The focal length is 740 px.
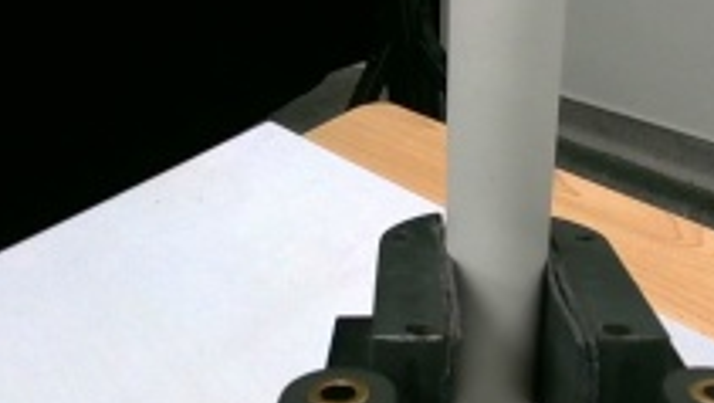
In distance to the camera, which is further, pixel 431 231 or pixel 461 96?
pixel 431 231

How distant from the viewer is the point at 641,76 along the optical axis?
57.42 inches

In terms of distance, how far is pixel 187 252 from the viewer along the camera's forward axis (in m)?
0.433

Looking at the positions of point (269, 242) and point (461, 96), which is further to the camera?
point (269, 242)

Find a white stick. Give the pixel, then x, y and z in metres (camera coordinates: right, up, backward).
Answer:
(505, 130), at (0.017, 0.008, -0.083)

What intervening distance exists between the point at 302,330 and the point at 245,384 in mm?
39

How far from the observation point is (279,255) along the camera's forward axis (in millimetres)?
412

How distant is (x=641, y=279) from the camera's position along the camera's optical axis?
370mm

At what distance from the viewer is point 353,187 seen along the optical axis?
1.494 ft

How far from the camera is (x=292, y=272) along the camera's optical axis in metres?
0.399

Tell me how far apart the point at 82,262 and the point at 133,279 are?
4.3 centimetres

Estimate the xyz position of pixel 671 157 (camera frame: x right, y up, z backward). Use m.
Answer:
(0.660, 0.093, -1.490)

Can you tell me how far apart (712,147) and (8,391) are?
1376mm

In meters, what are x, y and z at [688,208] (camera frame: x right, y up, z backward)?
(0.651, -0.013, -1.389)

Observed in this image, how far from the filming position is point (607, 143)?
5.244 feet

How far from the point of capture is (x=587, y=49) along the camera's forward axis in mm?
1530

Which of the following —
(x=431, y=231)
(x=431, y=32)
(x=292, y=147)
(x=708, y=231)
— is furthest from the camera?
(x=431, y=32)

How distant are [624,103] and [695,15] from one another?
0.263 meters
